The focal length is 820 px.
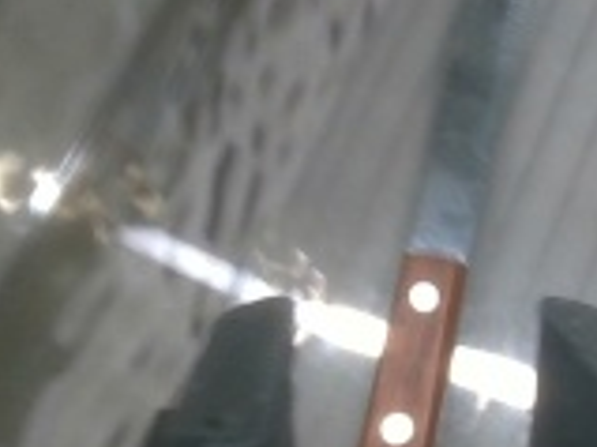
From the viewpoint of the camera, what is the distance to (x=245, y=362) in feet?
0.292

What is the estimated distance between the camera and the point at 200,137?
203mm

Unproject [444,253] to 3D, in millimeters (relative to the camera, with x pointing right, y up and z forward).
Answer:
(32, -7, 178)

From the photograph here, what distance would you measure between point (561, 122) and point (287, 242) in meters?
0.068

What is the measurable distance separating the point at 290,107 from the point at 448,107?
38mm

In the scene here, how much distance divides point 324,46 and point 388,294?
0.066 m

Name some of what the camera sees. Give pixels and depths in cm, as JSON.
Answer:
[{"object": "knife", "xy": [411, 351], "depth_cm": 16.8}]

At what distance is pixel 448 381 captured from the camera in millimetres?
168

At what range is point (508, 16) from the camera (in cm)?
19.9

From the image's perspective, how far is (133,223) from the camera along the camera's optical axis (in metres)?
0.197

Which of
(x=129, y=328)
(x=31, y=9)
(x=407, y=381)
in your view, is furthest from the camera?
(x=129, y=328)

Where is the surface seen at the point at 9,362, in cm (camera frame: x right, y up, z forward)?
(-6.0, -2.9, 17.1)

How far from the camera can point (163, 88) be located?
0.203 m

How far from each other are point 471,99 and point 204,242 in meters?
0.070

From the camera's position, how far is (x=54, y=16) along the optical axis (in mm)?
150

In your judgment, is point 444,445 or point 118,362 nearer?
point 444,445

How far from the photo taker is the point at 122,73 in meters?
0.178

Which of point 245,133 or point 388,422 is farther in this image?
point 245,133
